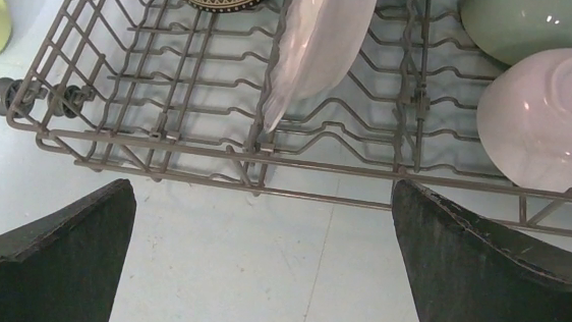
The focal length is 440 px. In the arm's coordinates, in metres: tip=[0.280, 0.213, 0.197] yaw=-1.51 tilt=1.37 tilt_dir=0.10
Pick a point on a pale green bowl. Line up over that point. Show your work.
Pale green bowl: at (546, 4)
Going straight down, the gripper lands at: (314, 284)
Offset right in the image ≈ 0.187 m
Offset up in the image ≈ 0.183 m
Image right, in the arm's axes = (cos(yaw), sin(yaw)) = (cos(-1.51), sin(-1.51)) = (0.061, -0.998)
Image up, in the arm's axes = (-sin(yaw), cos(yaw)) = (0.998, 0.061)
Move = offset right * image right + offset up * image up = 0.187 * (0.061, -0.998) + 0.183 * (0.998, 0.061) = (0.194, -0.175) m
Goal = tip + move = (0.280, 0.213) + (0.194, -0.175) = (0.474, 0.038) m
Length of the move = sqrt(0.194^2 + (-0.175)^2) = 0.261 m
Lined up before moving (within 0.02 m)? 0.261 >= 0.02, so no
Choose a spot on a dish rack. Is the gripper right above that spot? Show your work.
Dish rack: at (147, 78)
Going straight down, the gripper lands at: (314, 284)
Offset right in the image ≈ -0.146 m
Offset up in the image ≈ 0.189 m
Image right, in the arm's axes = (cos(yaw), sin(yaw)) = (cos(-1.51), sin(-1.51)) = (0.061, -0.998)
Image up, in the arm's axes = (-sin(yaw), cos(yaw)) = (0.998, 0.061)
Move = offset right * image right + offset up * image up = -0.146 * (0.061, -0.998) + 0.189 * (0.998, 0.061) = (0.180, 0.157) m
Goal = tip + move = (0.280, 0.213) + (0.180, 0.157) = (0.460, 0.370) m
Length of the move = sqrt(0.180^2 + 0.157^2) = 0.239 m
Lined up (within 0.02 m)? 0.239 >= 0.02, so no
